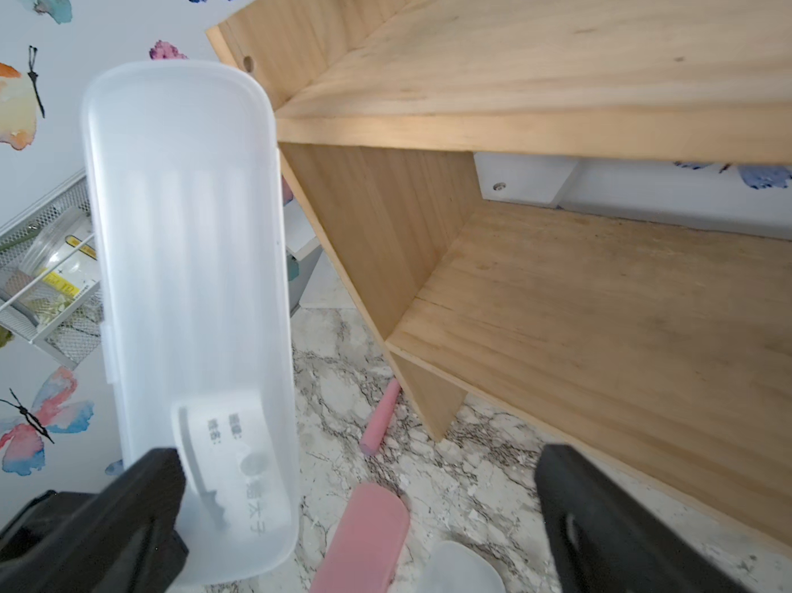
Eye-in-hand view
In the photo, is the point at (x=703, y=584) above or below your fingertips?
below
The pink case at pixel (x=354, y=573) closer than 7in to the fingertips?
no
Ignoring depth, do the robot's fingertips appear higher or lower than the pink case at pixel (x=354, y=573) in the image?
higher
